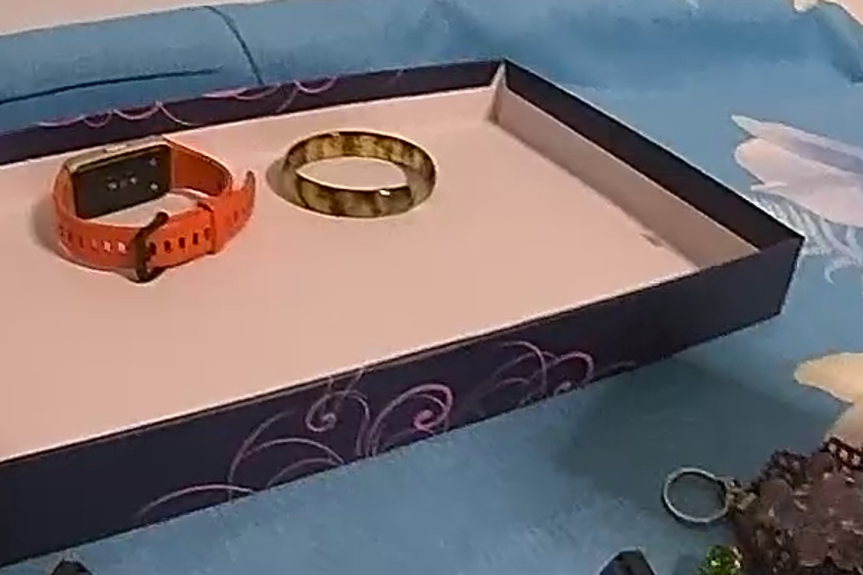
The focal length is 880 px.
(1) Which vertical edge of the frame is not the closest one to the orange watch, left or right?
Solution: right
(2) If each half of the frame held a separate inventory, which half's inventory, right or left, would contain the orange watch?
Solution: left
